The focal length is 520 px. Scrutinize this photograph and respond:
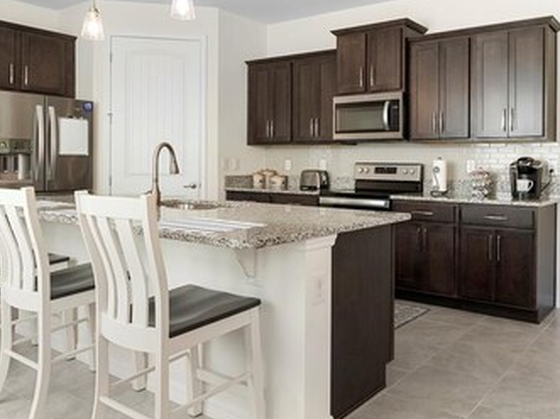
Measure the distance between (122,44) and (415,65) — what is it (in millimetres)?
2854

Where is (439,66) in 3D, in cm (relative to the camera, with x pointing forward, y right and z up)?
(405, 131, 118)

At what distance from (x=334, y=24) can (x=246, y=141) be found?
5.13 feet

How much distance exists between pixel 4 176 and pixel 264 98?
239 cm

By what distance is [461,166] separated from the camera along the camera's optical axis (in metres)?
4.37

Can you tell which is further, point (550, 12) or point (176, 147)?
point (176, 147)

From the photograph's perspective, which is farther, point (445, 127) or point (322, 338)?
point (445, 127)

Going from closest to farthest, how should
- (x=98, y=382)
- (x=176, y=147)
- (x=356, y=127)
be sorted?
(x=98, y=382)
(x=356, y=127)
(x=176, y=147)

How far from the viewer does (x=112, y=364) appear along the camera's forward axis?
305 cm

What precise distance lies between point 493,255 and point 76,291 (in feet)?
8.66

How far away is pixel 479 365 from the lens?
9.25 ft

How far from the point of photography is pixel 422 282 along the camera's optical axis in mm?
4026

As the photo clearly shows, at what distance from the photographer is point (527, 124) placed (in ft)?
11.8

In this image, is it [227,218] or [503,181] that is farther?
[503,181]

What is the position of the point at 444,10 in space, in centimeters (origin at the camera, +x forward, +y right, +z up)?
(431, 145, 177)

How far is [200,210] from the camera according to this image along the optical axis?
282 cm

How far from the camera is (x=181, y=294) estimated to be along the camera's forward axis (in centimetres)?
230

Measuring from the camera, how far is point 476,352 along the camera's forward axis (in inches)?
119

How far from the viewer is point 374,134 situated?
444cm

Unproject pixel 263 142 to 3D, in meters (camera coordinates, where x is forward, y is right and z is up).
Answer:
(5.61, -0.15, 0.72)

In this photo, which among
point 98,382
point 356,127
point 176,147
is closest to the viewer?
point 98,382

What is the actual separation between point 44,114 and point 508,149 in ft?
13.5

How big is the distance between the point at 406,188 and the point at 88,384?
2914mm
